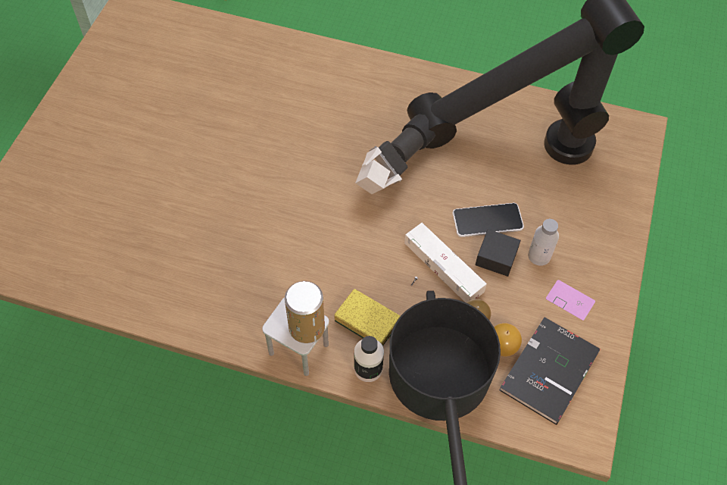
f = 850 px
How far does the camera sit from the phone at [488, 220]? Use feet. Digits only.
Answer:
5.9
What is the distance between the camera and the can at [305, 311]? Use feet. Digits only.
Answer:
4.7
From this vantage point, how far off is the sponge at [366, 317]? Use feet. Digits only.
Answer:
5.5
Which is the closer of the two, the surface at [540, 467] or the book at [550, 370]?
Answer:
book at [550, 370]
